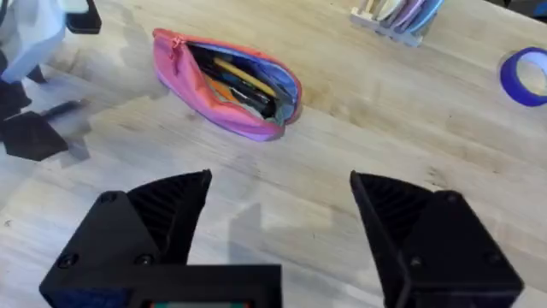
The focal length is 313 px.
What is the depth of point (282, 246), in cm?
44.0
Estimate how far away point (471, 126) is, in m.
0.504
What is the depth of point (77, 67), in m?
0.477
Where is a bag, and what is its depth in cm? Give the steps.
Location: (224, 85)
Opposite edges: (208, 118), (237, 45)
Span in the image = √((237 - 208)² + (118 - 45)²) = 79 px
True span ≈ 10.5 cm
Distance from the camera = focal length · true span / span in the image = 313 · 10.5 / 79 = 41.6 cm
